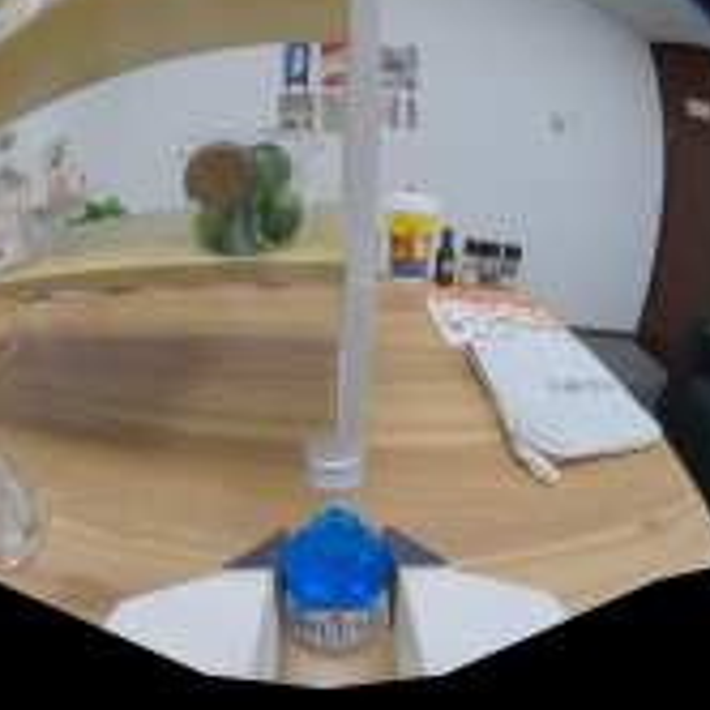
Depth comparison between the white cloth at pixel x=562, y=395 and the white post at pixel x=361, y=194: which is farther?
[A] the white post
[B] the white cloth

[B] the white cloth

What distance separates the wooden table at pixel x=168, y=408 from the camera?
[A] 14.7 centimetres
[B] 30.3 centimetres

[B] 30.3 centimetres

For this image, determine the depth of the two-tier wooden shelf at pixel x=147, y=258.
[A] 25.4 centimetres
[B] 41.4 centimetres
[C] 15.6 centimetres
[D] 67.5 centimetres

[C] 15.6 centimetres

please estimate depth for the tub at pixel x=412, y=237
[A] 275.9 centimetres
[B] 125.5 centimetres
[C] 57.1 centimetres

[C] 57.1 centimetres

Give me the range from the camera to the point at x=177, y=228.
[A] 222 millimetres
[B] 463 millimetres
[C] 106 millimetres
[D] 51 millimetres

[A] 222 millimetres

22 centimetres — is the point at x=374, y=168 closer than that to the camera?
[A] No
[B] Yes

[B] Yes

